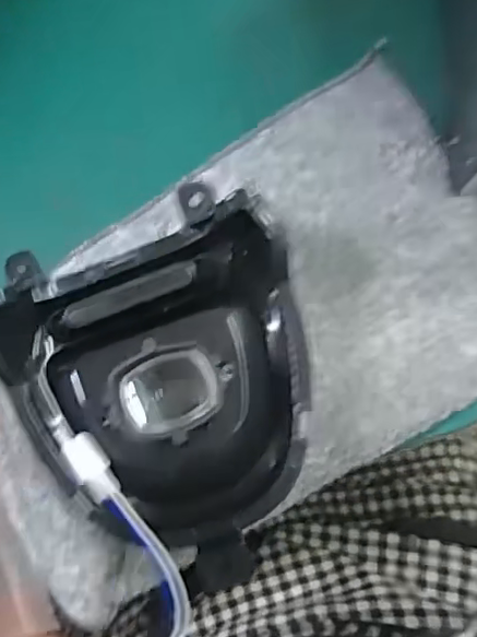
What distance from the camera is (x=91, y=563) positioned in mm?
291

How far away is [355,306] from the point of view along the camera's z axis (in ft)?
1.043

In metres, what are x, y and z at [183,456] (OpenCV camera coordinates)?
(-0.025, 0.063, 0.296)

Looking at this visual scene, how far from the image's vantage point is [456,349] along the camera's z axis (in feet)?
1.036

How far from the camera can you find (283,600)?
45.4 centimetres

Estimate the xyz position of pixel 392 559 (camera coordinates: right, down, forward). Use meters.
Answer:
(0.107, 0.173, 0.477)

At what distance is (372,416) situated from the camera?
0.309 m

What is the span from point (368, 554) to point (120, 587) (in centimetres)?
24.0

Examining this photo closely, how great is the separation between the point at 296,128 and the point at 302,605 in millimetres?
295

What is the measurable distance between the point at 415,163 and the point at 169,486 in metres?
0.181

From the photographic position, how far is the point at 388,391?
0.312 metres

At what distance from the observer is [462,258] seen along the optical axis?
1.047 ft

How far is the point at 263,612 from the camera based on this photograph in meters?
0.445

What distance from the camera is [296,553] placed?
0.468 meters

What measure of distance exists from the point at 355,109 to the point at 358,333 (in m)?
0.102

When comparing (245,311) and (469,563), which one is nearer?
(245,311)

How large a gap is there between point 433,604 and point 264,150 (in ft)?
0.968

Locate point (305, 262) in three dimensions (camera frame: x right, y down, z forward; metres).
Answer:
(0.029, -0.024, 0.321)

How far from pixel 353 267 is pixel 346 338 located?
3.3cm

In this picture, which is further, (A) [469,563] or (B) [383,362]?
(A) [469,563]
